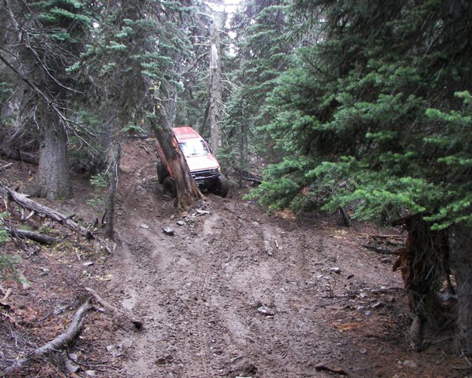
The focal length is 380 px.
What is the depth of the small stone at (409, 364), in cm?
540.2
